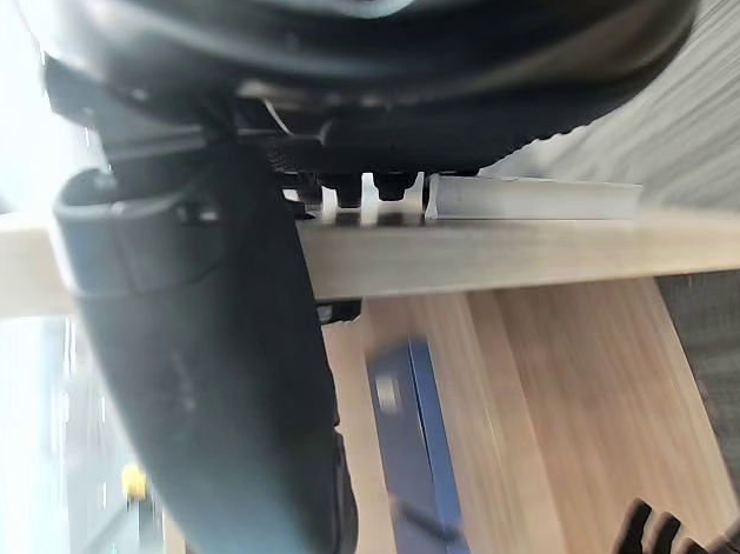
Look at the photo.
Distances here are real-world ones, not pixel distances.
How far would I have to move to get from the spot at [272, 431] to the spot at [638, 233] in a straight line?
About 15.2 centimetres.

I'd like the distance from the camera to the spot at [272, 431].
About 6.3 centimetres.

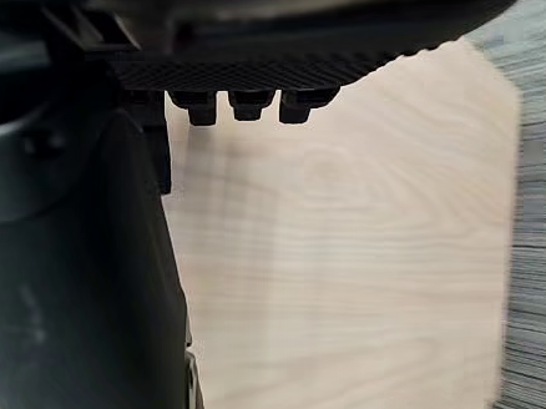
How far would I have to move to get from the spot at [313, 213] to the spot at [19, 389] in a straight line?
About 24.4 centimetres.

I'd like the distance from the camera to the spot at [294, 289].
About 27.6 centimetres.

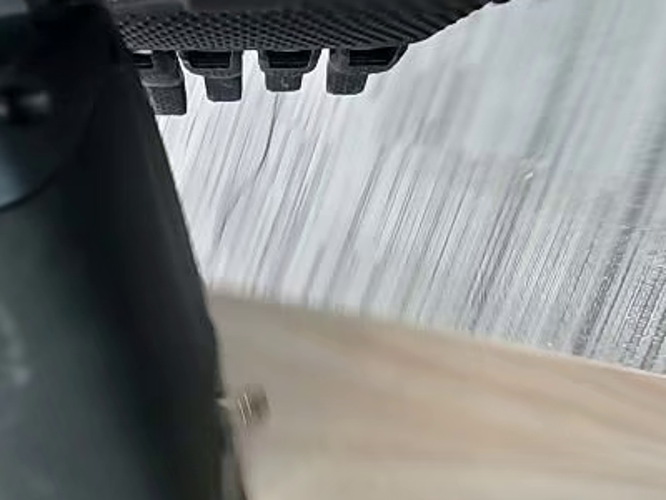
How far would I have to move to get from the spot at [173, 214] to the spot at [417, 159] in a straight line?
About 90.9 centimetres.

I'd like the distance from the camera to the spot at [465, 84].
About 88.8 centimetres.

